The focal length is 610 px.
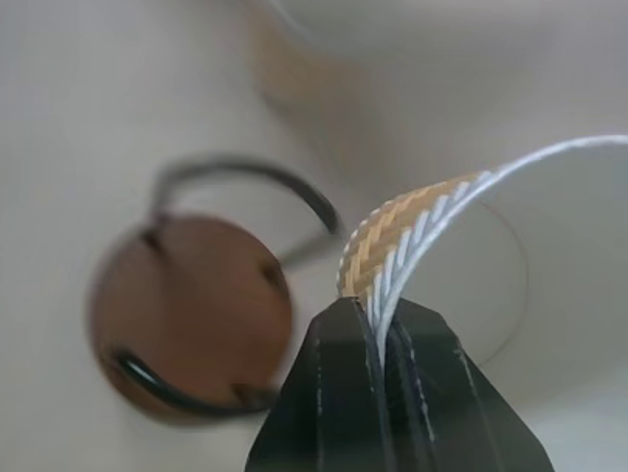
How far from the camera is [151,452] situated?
0.30 metres

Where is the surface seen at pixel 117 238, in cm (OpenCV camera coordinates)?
(-10.1, 0.1, 31.4)

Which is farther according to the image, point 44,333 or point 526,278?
point 44,333

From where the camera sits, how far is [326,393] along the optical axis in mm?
68

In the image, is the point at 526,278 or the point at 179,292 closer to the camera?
the point at 526,278

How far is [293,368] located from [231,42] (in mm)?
316

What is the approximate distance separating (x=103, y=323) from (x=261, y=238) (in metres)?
0.09

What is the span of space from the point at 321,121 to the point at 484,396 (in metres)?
0.31

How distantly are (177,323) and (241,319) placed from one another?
1.30 inches

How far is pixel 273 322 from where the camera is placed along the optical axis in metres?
0.33

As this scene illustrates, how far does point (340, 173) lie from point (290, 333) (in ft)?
0.32

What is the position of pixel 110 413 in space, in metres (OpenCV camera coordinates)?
(-0.100, 0.088, 0.297)

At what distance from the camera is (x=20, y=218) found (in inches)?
11.99

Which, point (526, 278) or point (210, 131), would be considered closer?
point (526, 278)

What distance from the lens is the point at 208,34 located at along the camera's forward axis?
35.6 cm

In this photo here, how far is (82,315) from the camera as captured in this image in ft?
0.99

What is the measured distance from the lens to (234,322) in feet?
1.05

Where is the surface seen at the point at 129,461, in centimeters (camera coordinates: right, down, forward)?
(-9.1, 11.1, 29.5)

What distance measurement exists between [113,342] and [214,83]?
0.506 ft

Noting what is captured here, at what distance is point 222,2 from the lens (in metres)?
0.36

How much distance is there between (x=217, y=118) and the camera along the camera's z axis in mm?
346
